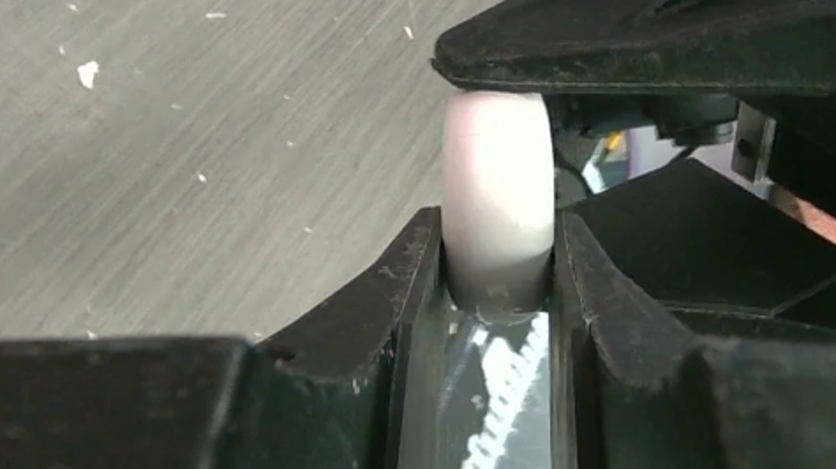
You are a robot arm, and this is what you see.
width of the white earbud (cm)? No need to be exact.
Approximately 2 centimeters.

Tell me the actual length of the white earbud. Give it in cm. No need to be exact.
Approximately 4 centimeters.

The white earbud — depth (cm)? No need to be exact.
Approximately 12 centimeters.

